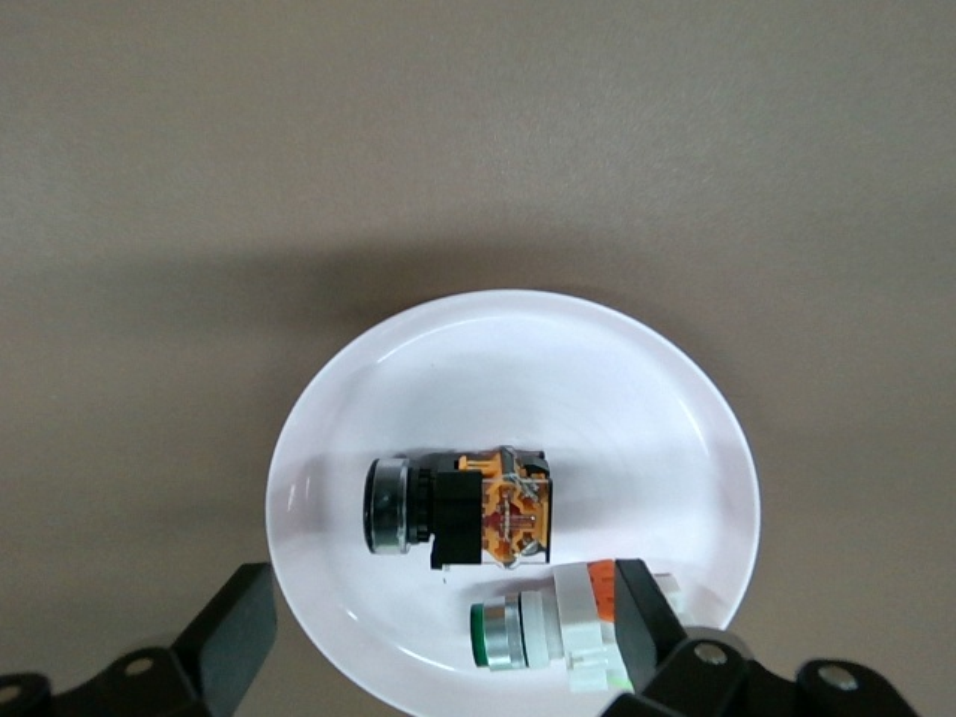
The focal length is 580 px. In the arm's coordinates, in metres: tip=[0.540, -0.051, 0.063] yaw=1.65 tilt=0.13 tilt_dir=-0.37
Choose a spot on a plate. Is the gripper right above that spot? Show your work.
Plate: pixel (556, 374)
Spot straight below the gripper: (455, 503)
Error right in the picture ≈ 0.036 m
Error up in the picture ≈ 0.041 m
Picture right, in the arm's axes = (cos(yaw), sin(yaw)) = (cos(1.65), sin(1.65)) = (-0.079, 0.997)
Picture up, in the arm's axes = (-sin(yaw), cos(yaw)) = (-0.997, -0.079)
Move = error right × picture right + error up × picture up = 0.036 × (-0.079, 0.997) + 0.041 × (-0.997, -0.079) = (-0.044, 0.033) m
New position = tip + move = (0.540, -0.051) + (-0.044, 0.033) = (0.496, -0.018) m
Length of the move = √((-0.044)² + 0.033²) = 0.055 m
Lined up (within 0.02 m)? 0.055 ≥ 0.02, so no
